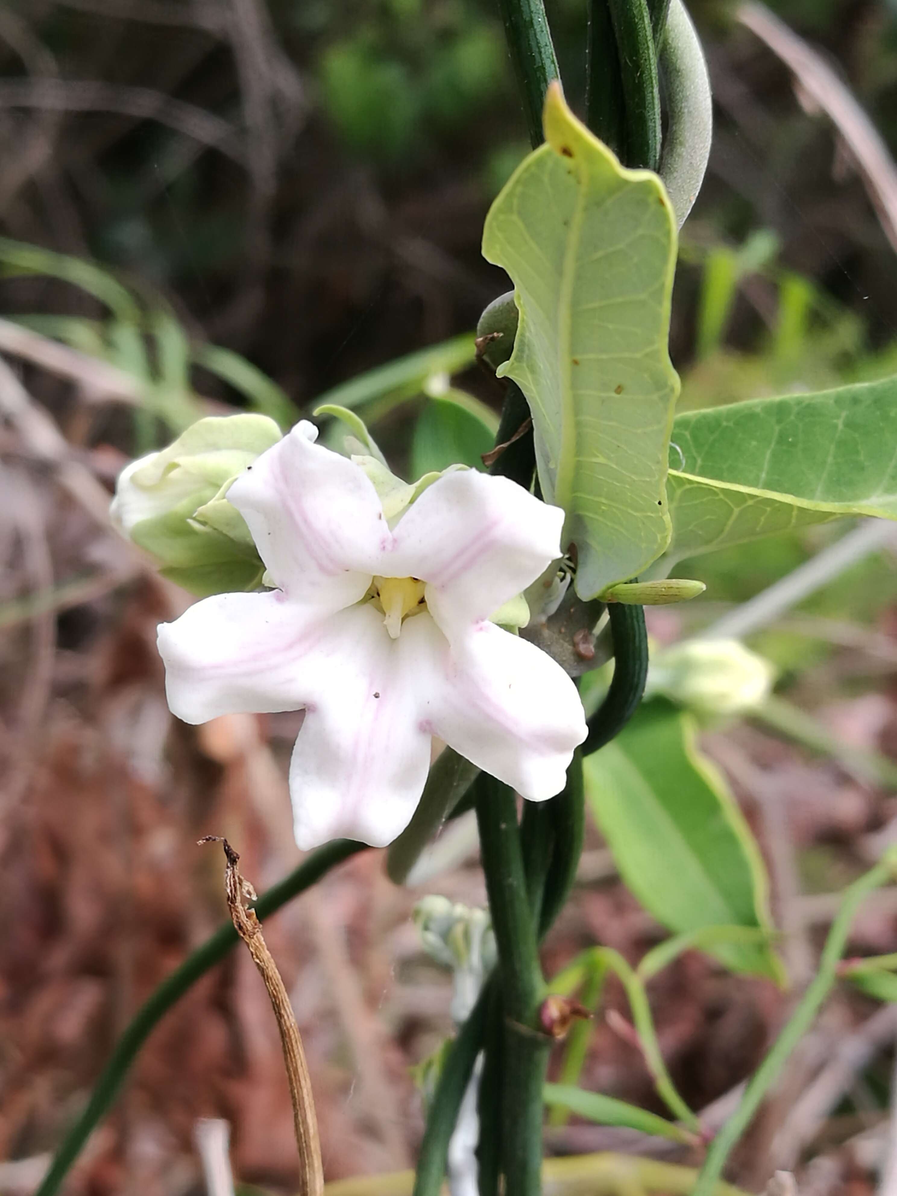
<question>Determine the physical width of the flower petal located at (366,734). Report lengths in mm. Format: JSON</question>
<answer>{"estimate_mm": 17}</answer>
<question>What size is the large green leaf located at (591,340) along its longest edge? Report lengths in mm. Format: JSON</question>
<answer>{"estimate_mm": 60}</answer>
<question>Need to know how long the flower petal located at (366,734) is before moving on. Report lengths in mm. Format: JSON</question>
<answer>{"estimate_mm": 30}</answer>
